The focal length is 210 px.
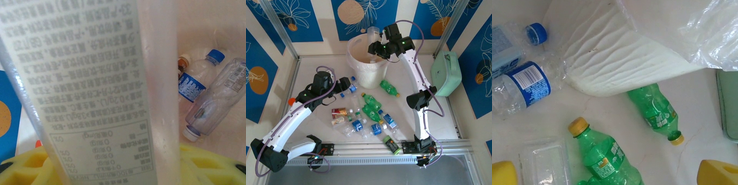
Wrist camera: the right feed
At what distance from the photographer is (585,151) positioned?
32.5 centimetres

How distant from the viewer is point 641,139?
449 millimetres

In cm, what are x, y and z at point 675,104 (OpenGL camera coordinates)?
(15.4, -3.0, -55.3)

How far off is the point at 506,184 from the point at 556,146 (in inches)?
7.33

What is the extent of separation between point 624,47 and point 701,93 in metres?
0.486

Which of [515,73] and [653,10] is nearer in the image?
[653,10]

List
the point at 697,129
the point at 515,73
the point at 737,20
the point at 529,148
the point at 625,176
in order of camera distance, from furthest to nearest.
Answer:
the point at 697,129 → the point at 625,176 → the point at 515,73 → the point at 529,148 → the point at 737,20

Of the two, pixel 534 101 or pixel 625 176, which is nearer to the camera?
pixel 534 101

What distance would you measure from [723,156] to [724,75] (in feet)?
0.819

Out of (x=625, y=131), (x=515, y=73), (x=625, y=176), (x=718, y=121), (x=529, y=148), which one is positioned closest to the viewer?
(x=529, y=148)

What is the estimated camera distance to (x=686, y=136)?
543mm

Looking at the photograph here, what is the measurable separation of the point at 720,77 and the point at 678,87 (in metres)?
0.216

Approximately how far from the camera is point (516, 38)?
0.931ft

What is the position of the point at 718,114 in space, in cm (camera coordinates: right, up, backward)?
(31.8, -6.6, -67.2)

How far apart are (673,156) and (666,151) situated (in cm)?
2.7

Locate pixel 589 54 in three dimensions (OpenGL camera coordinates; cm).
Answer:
(-3.2, 4.7, -26.7)

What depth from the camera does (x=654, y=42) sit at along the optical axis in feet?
0.639

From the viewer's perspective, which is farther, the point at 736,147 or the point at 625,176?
the point at 736,147

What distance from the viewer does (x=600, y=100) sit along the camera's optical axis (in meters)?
0.410

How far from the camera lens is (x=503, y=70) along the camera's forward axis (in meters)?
0.278

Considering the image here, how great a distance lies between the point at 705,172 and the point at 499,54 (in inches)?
10.47

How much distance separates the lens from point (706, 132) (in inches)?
23.83

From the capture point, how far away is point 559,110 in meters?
0.353
